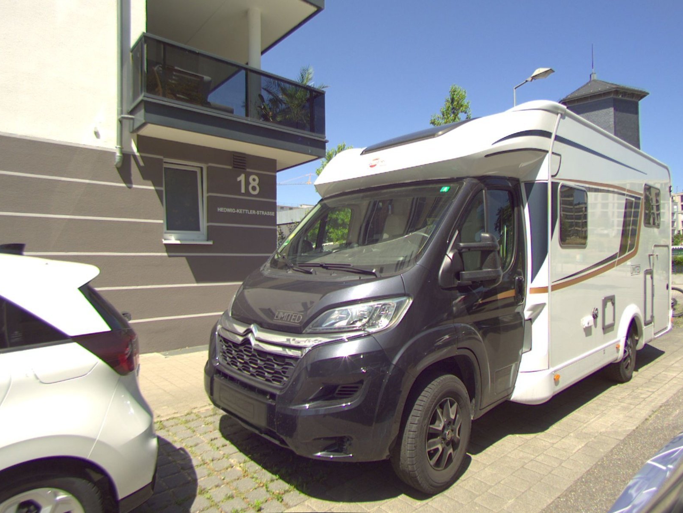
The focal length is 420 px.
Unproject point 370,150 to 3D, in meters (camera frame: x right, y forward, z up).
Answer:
(0.29, 4.25, 1.02)

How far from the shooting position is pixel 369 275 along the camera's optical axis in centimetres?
282

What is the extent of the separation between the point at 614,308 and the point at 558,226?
171cm

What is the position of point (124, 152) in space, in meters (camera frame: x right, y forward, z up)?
(-3.32, 6.33, 1.53)

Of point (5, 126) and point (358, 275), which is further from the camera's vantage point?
point (5, 126)

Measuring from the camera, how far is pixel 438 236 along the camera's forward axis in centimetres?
287

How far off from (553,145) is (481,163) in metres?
0.82

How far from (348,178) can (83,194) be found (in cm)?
428

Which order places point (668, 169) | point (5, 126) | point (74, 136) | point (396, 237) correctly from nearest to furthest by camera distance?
point (396, 237)
point (5, 126)
point (74, 136)
point (668, 169)

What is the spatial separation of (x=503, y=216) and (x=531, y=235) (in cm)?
27

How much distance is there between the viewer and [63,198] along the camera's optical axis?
5.77m

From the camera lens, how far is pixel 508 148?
3270 mm

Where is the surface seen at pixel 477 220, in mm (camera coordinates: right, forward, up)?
(1212, 3855, 308)

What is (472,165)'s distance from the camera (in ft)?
10.7

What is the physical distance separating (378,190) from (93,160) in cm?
463

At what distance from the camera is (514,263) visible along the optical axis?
137 inches

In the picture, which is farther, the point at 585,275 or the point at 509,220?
the point at 585,275

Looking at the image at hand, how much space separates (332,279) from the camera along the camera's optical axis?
9.58 feet

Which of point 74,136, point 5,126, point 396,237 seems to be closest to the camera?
point 396,237

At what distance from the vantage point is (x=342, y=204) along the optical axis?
463 centimetres

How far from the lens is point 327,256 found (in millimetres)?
3358

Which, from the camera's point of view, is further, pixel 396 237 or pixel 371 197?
pixel 396 237

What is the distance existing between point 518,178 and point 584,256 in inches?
44.3
